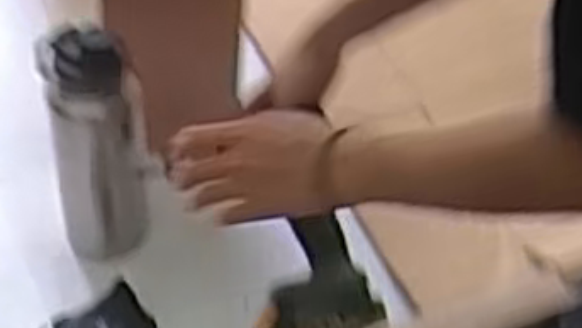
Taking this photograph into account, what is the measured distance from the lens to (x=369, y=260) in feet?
3.747

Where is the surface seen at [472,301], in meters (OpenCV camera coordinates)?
(0.170, 0.129, 1.131)

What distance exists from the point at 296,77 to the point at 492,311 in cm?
28.6

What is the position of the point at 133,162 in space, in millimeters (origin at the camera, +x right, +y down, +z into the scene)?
(-142, -2, 1076)

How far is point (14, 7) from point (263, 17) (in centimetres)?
34.5

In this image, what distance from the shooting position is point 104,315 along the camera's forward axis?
44.02 inches

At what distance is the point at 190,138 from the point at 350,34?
0.244 meters

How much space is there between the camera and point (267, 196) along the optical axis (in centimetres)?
89.4

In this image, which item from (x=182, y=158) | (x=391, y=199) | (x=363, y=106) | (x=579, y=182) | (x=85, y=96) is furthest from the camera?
(x=363, y=106)

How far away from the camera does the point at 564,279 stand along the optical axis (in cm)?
117.5

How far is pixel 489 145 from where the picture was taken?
717 millimetres

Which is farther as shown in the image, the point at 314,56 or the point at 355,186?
the point at 314,56

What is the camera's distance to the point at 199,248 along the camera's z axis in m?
1.212

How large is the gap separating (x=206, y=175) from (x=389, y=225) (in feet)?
1.413

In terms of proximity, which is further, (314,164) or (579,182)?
(314,164)

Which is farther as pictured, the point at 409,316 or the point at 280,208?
the point at 409,316

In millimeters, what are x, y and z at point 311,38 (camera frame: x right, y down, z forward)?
(18, -113, 1082)

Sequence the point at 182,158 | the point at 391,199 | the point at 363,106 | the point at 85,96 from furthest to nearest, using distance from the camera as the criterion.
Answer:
the point at 363,106
the point at 85,96
the point at 182,158
the point at 391,199

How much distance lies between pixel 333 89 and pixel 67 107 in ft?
0.828

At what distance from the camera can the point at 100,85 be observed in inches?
40.76

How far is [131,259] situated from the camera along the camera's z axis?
123.9 cm

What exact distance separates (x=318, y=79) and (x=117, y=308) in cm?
28.6

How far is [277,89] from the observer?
1.130 metres
